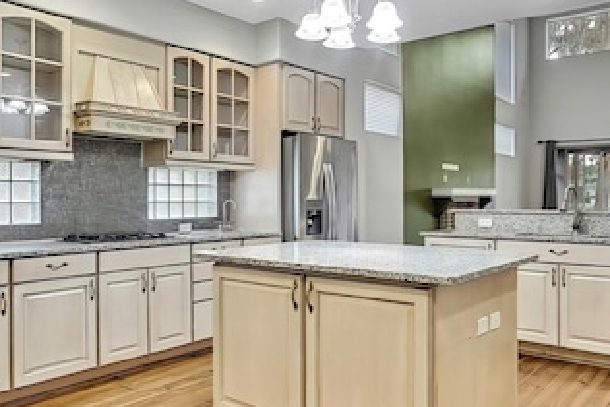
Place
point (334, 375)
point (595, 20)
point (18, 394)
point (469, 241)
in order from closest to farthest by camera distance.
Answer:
point (334, 375) → point (18, 394) → point (469, 241) → point (595, 20)

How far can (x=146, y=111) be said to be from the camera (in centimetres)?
411

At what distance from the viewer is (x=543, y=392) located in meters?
3.58

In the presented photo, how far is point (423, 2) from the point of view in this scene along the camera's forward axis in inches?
179

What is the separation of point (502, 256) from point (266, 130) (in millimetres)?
2973

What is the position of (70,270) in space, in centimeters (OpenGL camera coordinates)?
(-145, -41, -348)

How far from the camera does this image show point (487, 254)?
8.83 ft

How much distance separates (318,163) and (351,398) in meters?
3.10

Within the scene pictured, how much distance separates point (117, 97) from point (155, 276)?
1312 mm

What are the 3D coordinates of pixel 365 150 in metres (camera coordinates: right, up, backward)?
(0.64, 0.58, -6.06)

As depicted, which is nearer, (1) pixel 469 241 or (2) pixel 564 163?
(1) pixel 469 241

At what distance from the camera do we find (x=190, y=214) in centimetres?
509

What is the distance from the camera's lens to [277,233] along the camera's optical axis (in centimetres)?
498

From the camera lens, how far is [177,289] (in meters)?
4.14

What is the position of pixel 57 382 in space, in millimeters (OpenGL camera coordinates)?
(-1555, -1122, -3525)

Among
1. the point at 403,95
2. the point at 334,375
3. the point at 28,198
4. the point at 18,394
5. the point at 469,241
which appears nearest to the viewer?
the point at 334,375

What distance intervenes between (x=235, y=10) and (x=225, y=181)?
1.55 meters

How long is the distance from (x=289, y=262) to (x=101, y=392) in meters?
1.87

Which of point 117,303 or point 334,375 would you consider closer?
point 334,375

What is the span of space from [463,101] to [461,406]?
737cm

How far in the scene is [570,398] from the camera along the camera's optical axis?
347 cm

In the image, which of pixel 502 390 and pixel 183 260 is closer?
pixel 502 390

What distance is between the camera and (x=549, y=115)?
9516mm
